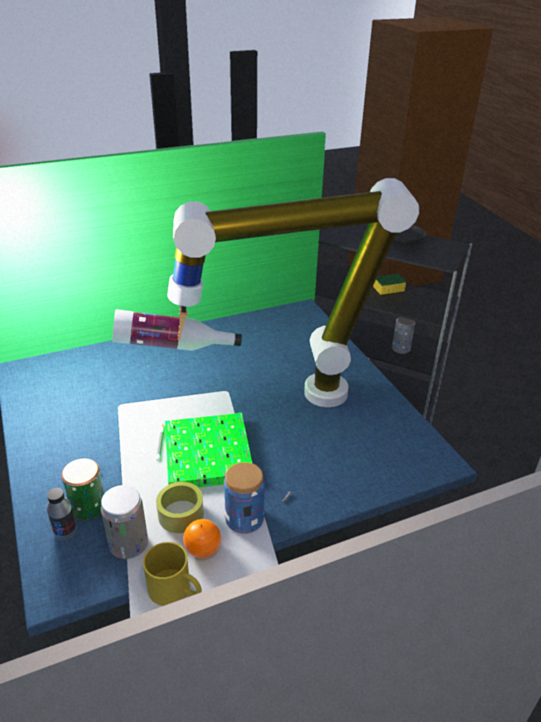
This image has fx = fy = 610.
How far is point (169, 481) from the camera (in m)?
1.33
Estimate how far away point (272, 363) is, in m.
1.74
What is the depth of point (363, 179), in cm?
365.5
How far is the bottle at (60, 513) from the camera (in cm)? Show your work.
Real size: about 4.4 cm
Edges: (48, 517), (71, 511)
Apparent size = sqrt((71 - 48)^2 + (517 - 511)^2) = 24 px
Depth = focal length * real size / apparent size = 610 * 4.4 / 24 = 111.8 cm
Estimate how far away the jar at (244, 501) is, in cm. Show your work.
Real size: about 14.6 cm
Edges: (244, 462), (244, 533)
Apparent size = 533 - 462 = 71 px
Depth = focal length * real size / apparent size = 610 * 14.6 / 71 = 125.4 cm
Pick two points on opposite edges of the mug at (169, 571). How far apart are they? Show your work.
Real size: about 7.7 cm
Edges: (146, 580), (188, 565)
Apparent size = sqrt((188 - 146)^2 + (580 - 565)^2) = 45 px
